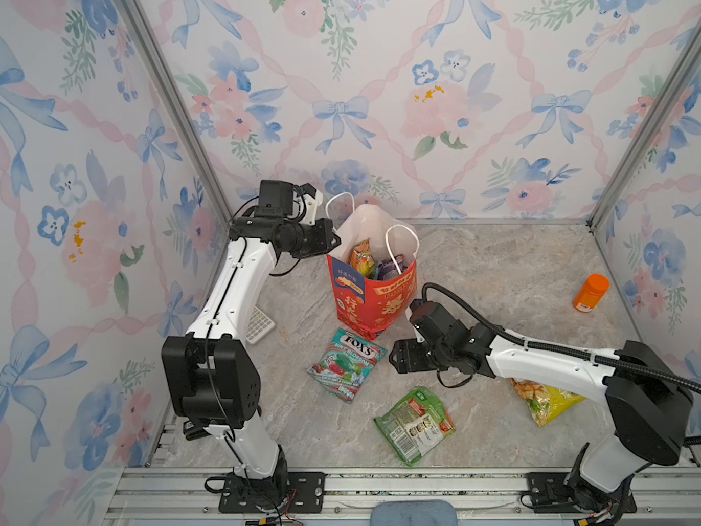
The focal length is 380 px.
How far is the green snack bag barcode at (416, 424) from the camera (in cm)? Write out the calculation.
Edges: (390, 444), (443, 403)
Actual size ≈ 14.6 cm
Size in the image = √((443 - 390)² + (444 - 403)²) = 67 px
Distance = focal length × actual size / size in the image = 380 × 14.6 / 67 = 82.8 cm
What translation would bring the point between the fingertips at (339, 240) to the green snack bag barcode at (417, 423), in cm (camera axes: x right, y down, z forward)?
17.5, 39.9, -2.9
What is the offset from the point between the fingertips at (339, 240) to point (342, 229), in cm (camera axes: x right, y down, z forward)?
0.7, -2.5, 0.9
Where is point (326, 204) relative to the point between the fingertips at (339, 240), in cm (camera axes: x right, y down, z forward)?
-1.7, -7.1, -6.1
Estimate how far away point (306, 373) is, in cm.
90.1
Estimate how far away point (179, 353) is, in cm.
45.4
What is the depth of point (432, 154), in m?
1.08
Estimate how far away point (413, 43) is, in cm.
86.7
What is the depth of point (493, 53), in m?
0.88
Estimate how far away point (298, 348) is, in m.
0.96
